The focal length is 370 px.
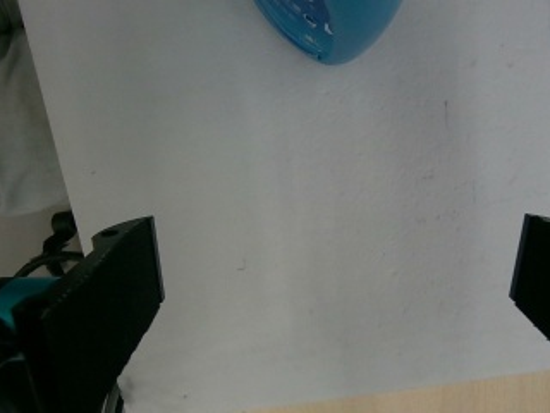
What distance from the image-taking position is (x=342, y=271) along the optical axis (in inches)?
9.31

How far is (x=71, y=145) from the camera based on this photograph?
23.3 cm

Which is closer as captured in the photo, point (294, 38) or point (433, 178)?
point (294, 38)

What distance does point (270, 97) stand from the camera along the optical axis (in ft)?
0.729

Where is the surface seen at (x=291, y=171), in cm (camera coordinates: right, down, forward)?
(1.0, -2.2, 22.8)

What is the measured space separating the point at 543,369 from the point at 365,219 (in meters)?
0.160

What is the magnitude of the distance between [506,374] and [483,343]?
2.8cm

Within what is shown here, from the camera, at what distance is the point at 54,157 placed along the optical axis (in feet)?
1.193

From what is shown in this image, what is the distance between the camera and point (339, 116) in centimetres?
22.1

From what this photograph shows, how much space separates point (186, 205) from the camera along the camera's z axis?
0.772 ft

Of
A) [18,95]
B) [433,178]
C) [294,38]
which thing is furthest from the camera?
[18,95]

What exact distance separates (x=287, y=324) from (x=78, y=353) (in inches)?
7.47

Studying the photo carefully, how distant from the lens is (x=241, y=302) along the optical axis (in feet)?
0.798

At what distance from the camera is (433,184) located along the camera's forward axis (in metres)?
0.225

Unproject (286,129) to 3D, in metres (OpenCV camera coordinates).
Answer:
(0.007, -0.046, 0.225)

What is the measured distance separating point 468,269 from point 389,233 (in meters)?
0.057

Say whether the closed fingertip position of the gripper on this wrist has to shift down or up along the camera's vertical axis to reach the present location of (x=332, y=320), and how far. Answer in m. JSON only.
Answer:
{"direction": "down", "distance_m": 0.068}

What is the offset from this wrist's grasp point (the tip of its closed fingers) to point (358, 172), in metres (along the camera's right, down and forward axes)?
(0.036, -0.027, 0.114)

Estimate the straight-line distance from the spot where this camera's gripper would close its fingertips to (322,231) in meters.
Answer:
0.123

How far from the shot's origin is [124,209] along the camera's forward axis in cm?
23.8

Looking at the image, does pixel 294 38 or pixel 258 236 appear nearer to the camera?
pixel 294 38

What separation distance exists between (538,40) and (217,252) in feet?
0.754

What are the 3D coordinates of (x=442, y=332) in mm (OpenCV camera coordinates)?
(110, 83, 239)

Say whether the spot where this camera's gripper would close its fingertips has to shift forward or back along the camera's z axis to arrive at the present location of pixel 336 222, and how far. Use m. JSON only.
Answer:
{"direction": "forward", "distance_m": 0.120}

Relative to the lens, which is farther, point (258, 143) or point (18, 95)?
point (18, 95)

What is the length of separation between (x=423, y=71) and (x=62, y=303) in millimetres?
217

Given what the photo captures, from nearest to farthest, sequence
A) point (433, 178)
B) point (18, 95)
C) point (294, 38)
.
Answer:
1. point (294, 38)
2. point (433, 178)
3. point (18, 95)
